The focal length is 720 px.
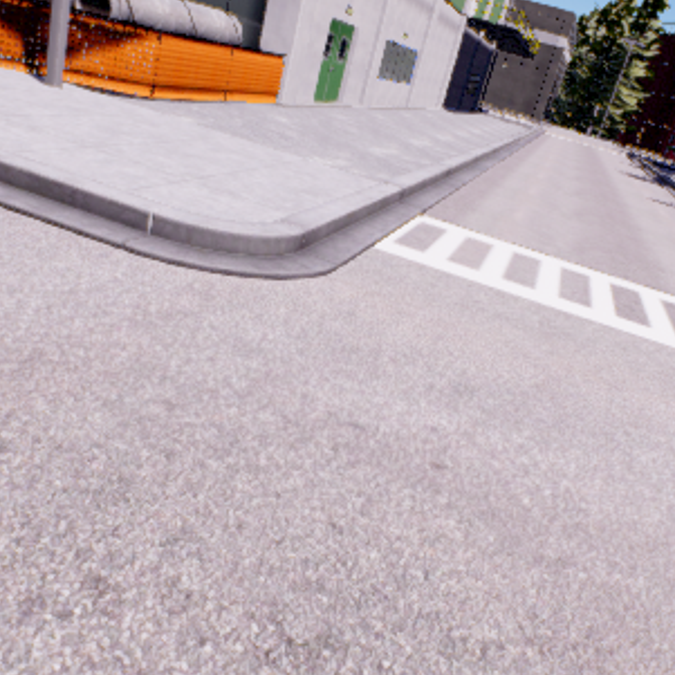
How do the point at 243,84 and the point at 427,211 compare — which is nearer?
the point at 427,211

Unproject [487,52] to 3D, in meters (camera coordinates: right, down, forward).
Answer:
(11.40, -21.33, 53.65)

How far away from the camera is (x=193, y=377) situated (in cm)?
433

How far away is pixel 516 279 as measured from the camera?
8701 mm

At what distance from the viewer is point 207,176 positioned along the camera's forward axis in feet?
27.4

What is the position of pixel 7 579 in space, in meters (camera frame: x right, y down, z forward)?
(-1.16, 0.86, 2.60)

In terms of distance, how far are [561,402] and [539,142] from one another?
38000mm

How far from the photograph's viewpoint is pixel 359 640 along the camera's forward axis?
2.71m

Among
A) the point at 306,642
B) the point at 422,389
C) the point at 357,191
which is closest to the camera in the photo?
the point at 306,642

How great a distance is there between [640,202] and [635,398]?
18477 millimetres

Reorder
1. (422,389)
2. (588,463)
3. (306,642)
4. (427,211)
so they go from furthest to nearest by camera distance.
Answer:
(427,211) → (422,389) → (588,463) → (306,642)

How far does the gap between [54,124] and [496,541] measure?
25.1 feet

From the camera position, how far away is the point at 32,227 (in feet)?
19.9

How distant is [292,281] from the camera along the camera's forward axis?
647 cm

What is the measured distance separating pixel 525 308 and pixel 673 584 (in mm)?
4363

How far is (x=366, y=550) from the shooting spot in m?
3.21

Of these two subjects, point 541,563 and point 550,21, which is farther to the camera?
point 550,21

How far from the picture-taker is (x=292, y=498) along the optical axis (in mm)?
3441

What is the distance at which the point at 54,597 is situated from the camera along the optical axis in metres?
2.57

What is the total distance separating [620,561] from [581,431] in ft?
4.90

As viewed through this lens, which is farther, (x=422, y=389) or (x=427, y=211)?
(x=427, y=211)

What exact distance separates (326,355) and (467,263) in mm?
4182

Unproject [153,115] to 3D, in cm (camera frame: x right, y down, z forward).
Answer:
(-284, -347, 1145)
